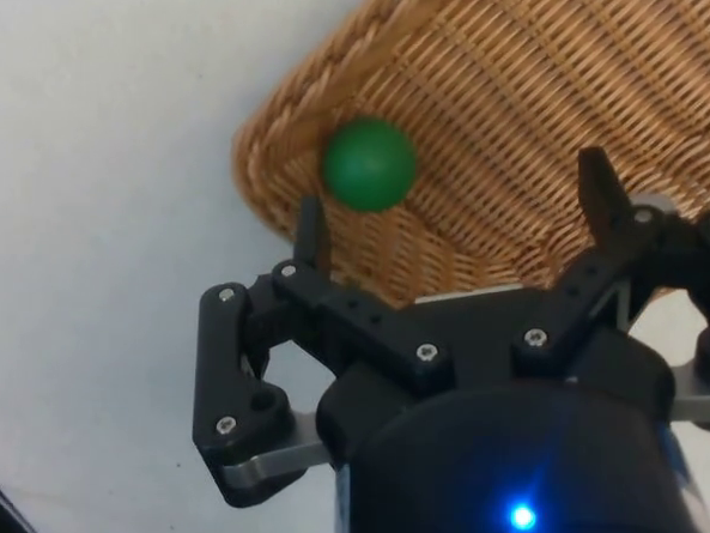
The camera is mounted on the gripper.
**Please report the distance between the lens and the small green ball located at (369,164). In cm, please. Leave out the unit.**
33.6

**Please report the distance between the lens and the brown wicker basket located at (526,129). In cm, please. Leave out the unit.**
35.3

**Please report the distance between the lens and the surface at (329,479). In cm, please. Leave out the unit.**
55.3

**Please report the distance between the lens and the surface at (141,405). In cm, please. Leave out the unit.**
51.3

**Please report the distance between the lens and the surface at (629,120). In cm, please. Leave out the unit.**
34.8

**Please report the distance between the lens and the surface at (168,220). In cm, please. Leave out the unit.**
41.1

